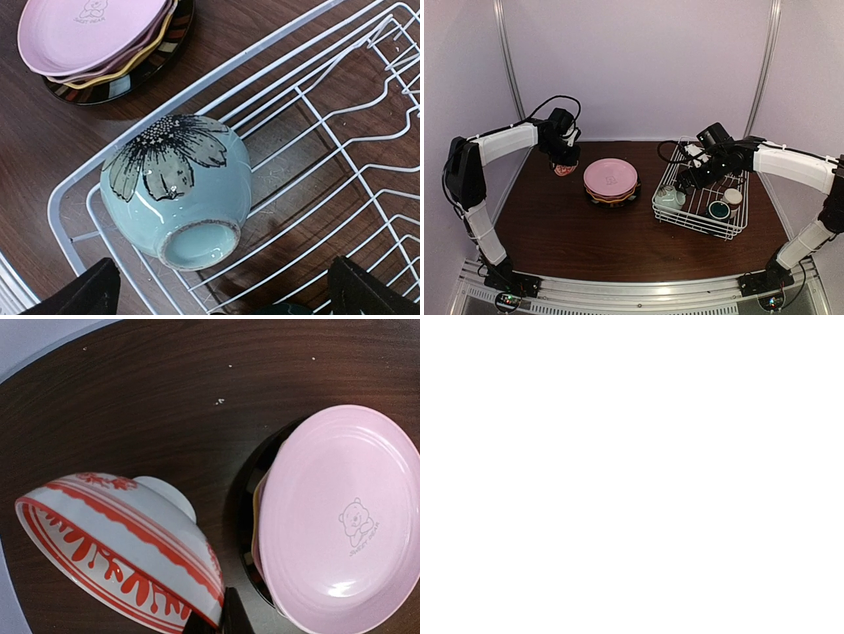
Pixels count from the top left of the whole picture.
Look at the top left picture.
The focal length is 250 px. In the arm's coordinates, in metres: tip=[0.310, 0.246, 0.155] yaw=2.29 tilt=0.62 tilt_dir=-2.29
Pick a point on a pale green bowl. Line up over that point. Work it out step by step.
Pale green bowl: at (179, 181)
Spot straight below the gripper: (233, 247)
Offset right in the picture: about -0.028 m
Offset up in the picture: about 0.041 m
Picture right, in the arm's axes = (cos(yaw), sin(yaw)) = (cos(2.29), sin(2.29)) = (-0.659, 0.752)
Picture up, in the arm's axes = (-sin(yaw), cos(yaw)) = (-0.752, -0.659)
Move = offset right * picture right + offset up * picture up = -0.028 * (-0.659, 0.752) + 0.041 * (-0.752, -0.659) = (-0.012, -0.048) m
Goal = tip + move = (0.310, 0.246) + (-0.012, -0.048) = (0.298, 0.198) m
Length of the move = sqrt((-0.012)^2 + (-0.048)^2) = 0.049 m
Already lined up (within 0.02 m)? 0.049 >= 0.02, so no
